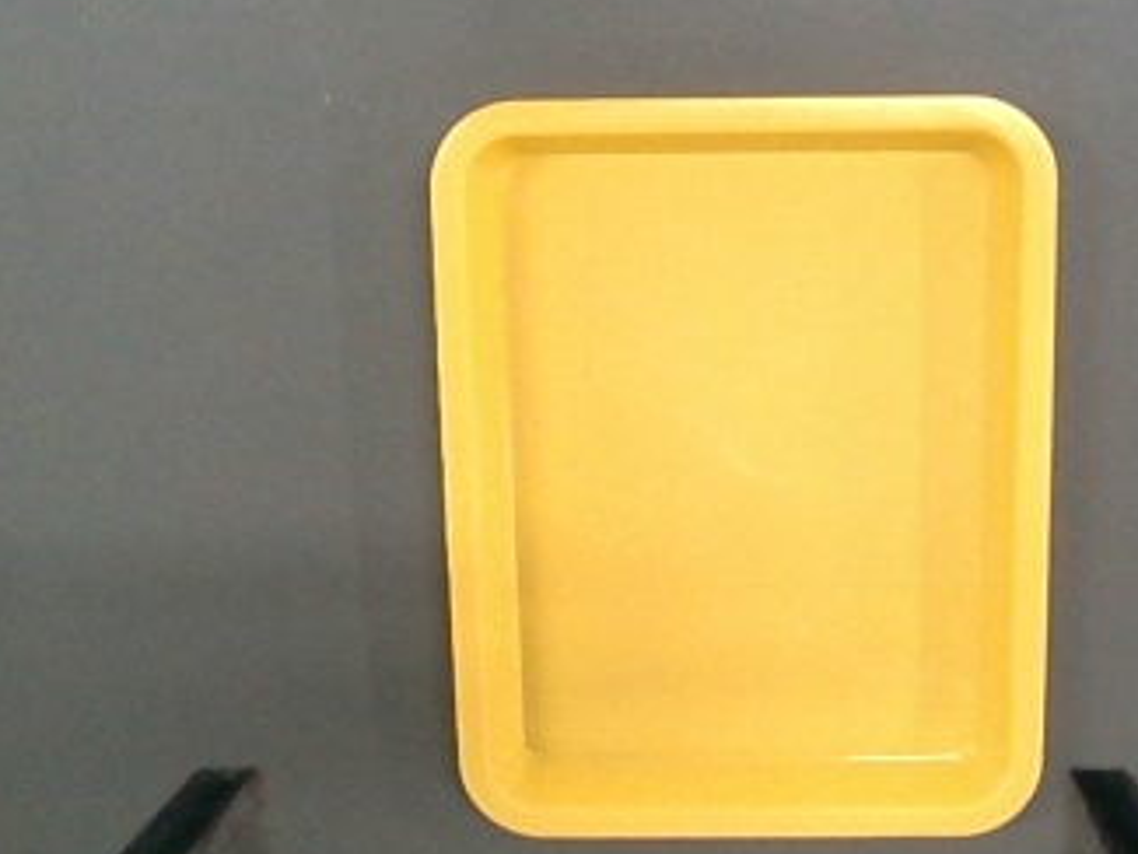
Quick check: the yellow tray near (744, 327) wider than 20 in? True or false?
False.
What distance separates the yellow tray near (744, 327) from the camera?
It's about 24.1 in away.
